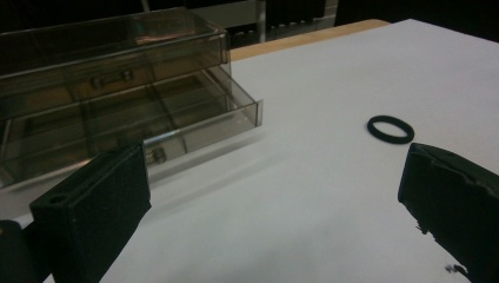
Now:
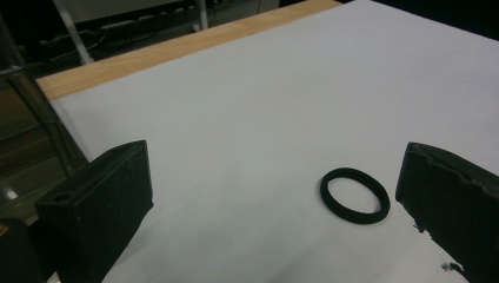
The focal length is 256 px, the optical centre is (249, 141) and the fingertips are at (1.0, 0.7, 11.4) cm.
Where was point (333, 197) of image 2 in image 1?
[375, 129]
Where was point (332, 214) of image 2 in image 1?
[374, 136]
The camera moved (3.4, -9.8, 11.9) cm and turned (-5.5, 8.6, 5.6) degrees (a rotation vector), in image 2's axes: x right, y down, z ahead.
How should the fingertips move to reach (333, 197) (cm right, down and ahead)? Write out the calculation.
Match in image 1: (375, 129)
Lens distortion: small
With the camera's turn undone = (375, 129) rotated by (5.5, -8.6, -5.6) degrees = (329, 96)
Shift in y = 96 - 197 = -101 px
Pixels from centre = 96 - 141 = -45 px
Depth = (focal length * move down - pixels from centre * move ahead) / shift = (256 * (-9.8) - (-45) * 11.9) / (-101) = (-2508.8 - (-535.5)) / (-101) = -1973.3 / (-101) = 19.5 cm
Right of the camera = (x - centre x) * depth / focal length = (333 - 249) * 19.5 / 256 = 6.4 cm
Down from the camera = (y - centre y) * depth / focal length = (197 - 141) * 19.5 / 256 = 4.3 cm
From the fingertips = (right, down, depth) - fingertips = (6.4, 4.3, 19.5) - (1.0, 0.7, 11.4) = (5.4, 3.6, 8.1) cm
Would the fingertips close on that exact spot? no
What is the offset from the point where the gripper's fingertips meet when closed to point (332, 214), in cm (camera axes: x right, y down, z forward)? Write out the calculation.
Match in image 1: (374, 136)
Lens distortion: small
With the camera's turn undone = (374, 136) rotated by (5.5, -8.6, -5.6) degrees = (328, 103)
Shift in y = 103 - 214 = -111 px
Pixels from centre = 103 - 141 = -38 px
Depth = (focal length * move down - pixels from centre * move ahead) / shift = (256 * (-9.8) - (-38) * 11.9) / (-111) = (-2508.8 - (-452.2)) / (-111) = -2056.6 / (-111) = 18.5 cm
Right of the camera = (x - centre x) * depth / focal length = (332 - 249) * 18.5 / 256 = 6.0 cm
Down from the camera = (y - centre y) * depth / focal length = (214 - 141) * 18.5 / 256 = 5.3 cm
From the fingertips = (right, down, depth) - fingertips = (6.0, 5.3, 18.5) - (1.0, 0.7, 11.4) = (5.0, 4.6, 7.1) cm
Would the fingertips close on that exact spot? no
